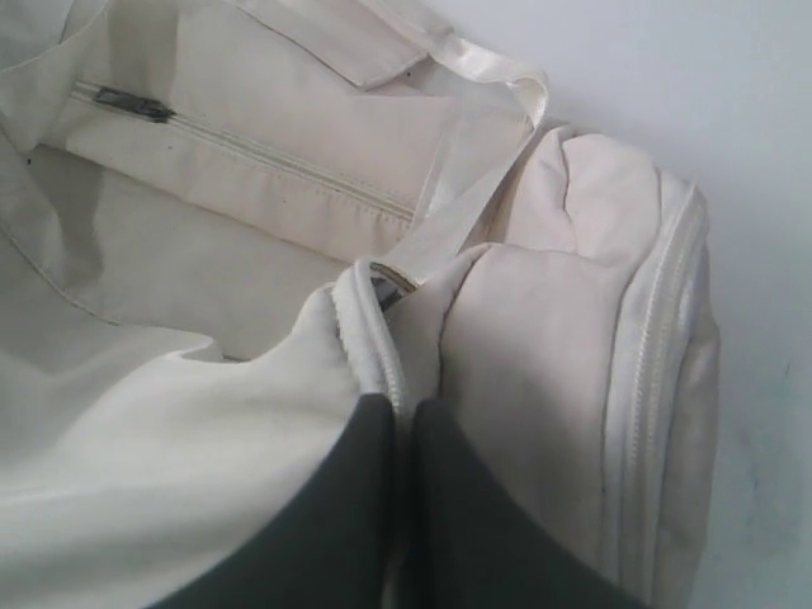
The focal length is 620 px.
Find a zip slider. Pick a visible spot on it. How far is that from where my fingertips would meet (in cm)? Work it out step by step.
Where the fingertips would meet: at (402, 444), depth: about 12.0 cm
Zip slider: at (147, 108), depth: about 32.0 cm
Forward = object depth - fingertip depth = 32.0 - 12.0 = 20.0 cm
Right of the fingertips: about -13.0 cm
Down from the fingertips: about -11.8 cm
Distance = sqrt(forward^2 + right^2 + down^2) = sqrt(20.0^2 + (-13.0)^2 + (-11.8)^2) = 26.6 cm
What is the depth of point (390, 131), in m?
0.318
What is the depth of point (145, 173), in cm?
31.8
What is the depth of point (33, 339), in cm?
29.1
